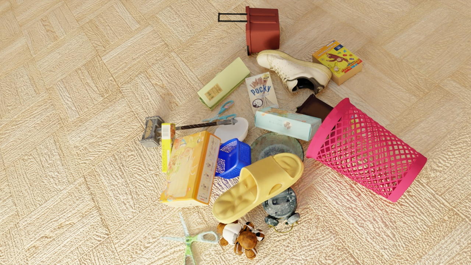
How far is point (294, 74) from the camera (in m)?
1.004
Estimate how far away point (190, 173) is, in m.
0.908
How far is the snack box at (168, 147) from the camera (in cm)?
101.5
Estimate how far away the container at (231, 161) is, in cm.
94.1
